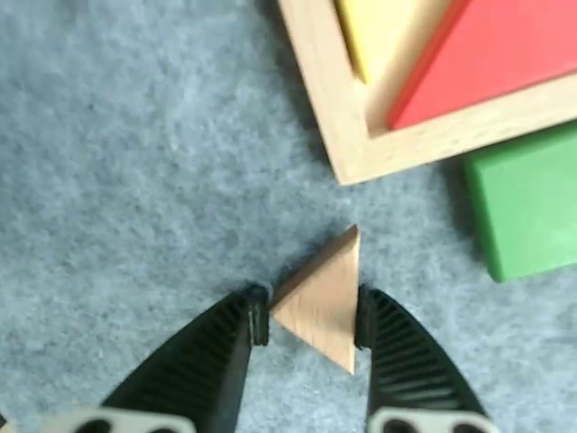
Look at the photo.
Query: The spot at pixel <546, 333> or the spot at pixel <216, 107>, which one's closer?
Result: The spot at pixel <216, 107>
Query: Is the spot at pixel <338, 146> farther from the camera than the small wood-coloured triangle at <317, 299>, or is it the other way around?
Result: The small wood-coloured triangle at <317, 299>
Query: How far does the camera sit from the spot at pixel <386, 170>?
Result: 8.5cm
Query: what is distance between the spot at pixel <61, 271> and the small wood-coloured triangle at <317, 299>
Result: 7.3cm
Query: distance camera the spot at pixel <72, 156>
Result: 9.9cm
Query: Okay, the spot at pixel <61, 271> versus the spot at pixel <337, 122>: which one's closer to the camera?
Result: The spot at pixel <337, 122>
